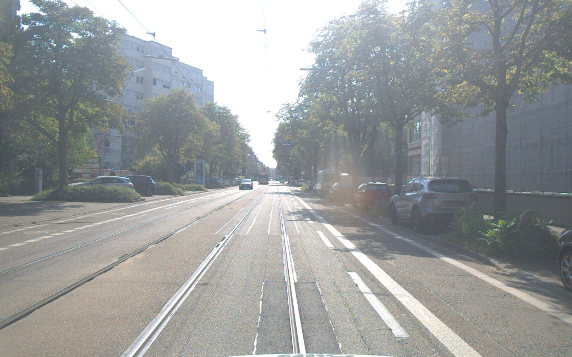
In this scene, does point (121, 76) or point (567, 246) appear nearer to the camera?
point (567, 246)

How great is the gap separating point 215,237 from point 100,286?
5685 mm

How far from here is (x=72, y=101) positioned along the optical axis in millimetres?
26853

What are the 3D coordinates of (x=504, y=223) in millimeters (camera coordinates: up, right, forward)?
(-950, 4432, 9969)

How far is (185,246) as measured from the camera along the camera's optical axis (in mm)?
10406

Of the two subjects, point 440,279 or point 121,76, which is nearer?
point 440,279

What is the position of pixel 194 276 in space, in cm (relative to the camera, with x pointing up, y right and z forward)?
(-147, -146, 733)

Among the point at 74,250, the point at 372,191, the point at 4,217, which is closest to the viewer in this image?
the point at 74,250

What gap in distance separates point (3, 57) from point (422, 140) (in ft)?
145

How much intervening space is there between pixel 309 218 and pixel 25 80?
17418 millimetres

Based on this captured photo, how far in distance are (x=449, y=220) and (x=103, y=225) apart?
10.4 metres

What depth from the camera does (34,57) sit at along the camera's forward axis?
2387 centimetres

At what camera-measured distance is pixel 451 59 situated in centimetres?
1322

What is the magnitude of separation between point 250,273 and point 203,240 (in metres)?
4.25

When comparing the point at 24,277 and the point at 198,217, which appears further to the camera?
the point at 198,217

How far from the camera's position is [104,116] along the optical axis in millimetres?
28853

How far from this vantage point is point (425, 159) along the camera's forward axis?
53.6m

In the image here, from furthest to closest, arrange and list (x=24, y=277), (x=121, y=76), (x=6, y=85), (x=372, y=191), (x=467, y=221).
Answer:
(x=121, y=76) → (x=372, y=191) → (x=6, y=85) → (x=467, y=221) → (x=24, y=277)

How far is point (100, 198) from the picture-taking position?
90.7 feet

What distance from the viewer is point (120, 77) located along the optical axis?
29.9 meters

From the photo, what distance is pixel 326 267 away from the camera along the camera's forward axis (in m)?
8.24

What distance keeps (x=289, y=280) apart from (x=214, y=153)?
69713 millimetres

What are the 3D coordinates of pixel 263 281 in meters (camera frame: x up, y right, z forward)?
(-1.50, -0.40, 7.11)
